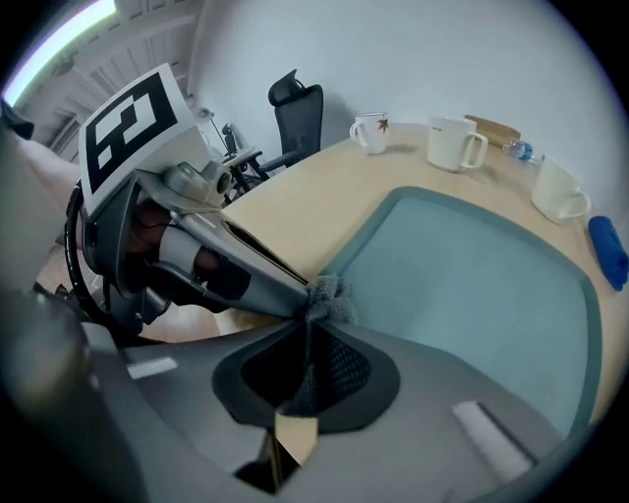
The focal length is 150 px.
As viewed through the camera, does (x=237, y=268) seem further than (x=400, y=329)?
No

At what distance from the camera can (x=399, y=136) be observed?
0.394 meters

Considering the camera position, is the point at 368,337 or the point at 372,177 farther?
the point at 372,177

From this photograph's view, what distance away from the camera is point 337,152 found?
0.372 meters

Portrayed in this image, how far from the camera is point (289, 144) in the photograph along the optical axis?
94.2 cm

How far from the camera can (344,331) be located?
82mm

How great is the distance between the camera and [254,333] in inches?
2.87

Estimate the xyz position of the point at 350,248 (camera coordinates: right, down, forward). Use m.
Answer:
(0.038, 0.000, 0.148)

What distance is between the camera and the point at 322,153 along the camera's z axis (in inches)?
15.56

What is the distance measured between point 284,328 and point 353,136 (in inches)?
15.14

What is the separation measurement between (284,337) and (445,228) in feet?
0.632

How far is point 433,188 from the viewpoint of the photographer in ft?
0.599

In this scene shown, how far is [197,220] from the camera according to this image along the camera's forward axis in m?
0.061

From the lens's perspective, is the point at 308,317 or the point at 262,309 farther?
the point at 308,317

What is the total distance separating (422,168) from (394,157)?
7.8 centimetres

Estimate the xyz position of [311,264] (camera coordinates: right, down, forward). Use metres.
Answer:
(-0.002, 0.018, 0.154)

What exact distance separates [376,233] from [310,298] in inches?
3.95
